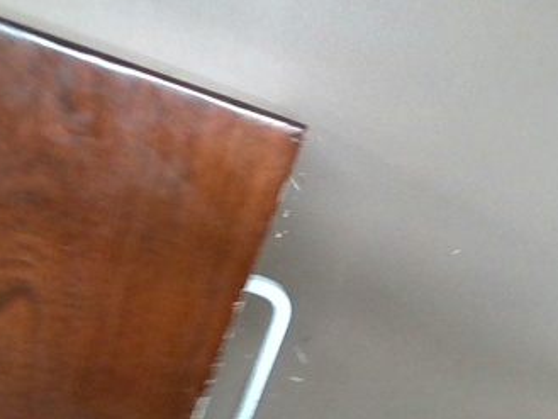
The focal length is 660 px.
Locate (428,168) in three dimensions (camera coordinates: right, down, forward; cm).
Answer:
(11.4, -3.1, 52.1)

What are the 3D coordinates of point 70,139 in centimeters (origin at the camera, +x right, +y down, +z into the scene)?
(-9.4, -3.1, 29.0)

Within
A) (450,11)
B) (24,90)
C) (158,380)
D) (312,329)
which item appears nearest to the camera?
(24,90)

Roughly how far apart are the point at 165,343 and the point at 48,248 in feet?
0.235

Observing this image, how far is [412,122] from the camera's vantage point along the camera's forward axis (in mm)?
513

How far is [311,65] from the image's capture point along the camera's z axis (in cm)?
49.8

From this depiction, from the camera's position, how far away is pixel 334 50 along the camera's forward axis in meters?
0.497

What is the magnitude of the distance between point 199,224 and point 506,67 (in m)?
0.314

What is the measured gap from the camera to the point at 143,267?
0.304 meters

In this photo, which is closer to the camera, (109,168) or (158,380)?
(109,168)

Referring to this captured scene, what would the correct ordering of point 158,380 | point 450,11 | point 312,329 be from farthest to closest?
point 312,329, point 450,11, point 158,380

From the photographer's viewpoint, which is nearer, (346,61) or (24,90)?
(24,90)

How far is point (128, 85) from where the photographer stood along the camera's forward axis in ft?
0.945

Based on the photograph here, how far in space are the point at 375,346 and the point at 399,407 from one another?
61 mm

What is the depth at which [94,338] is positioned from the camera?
1.014ft

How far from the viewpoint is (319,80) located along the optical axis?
0.501 metres

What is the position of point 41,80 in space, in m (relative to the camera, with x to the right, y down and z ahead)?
(-0.105, -0.057, 0.284)

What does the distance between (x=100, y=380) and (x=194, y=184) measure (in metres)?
0.108

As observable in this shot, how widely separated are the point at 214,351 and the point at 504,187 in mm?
310

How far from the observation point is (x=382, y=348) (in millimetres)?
548

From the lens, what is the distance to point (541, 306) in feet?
1.811

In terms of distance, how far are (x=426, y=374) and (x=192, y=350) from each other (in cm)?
30.2

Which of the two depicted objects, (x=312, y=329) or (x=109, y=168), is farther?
(x=312, y=329)
